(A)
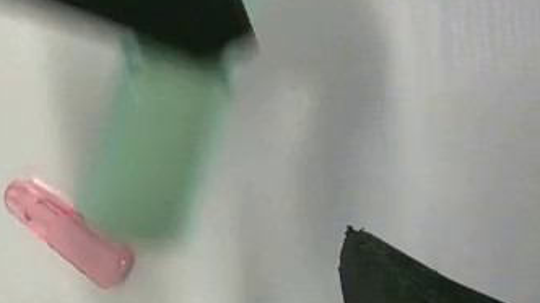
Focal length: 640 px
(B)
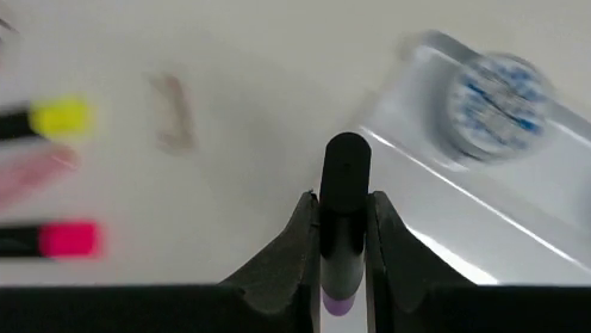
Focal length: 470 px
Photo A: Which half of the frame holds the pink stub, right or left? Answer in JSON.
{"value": "left"}
